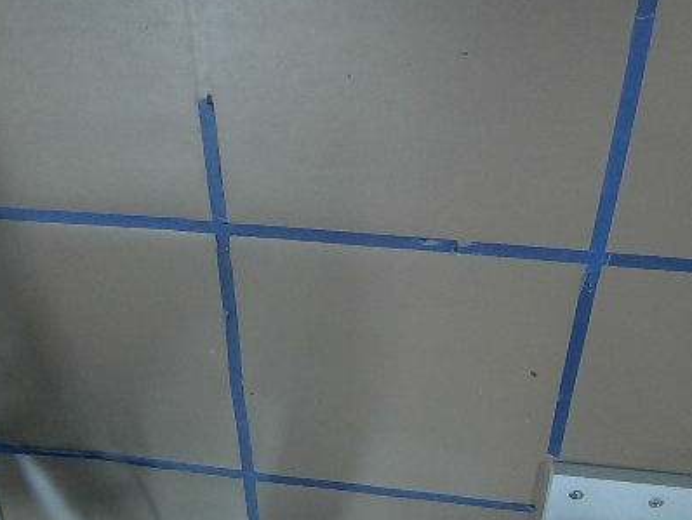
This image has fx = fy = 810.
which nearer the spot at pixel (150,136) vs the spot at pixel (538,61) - the spot at pixel (538,61)
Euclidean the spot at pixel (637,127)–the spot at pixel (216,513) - 48 cm
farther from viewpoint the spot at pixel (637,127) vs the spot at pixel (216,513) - the spot at pixel (216,513)
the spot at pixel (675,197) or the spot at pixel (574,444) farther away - the spot at pixel (574,444)
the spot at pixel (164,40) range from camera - 47 cm
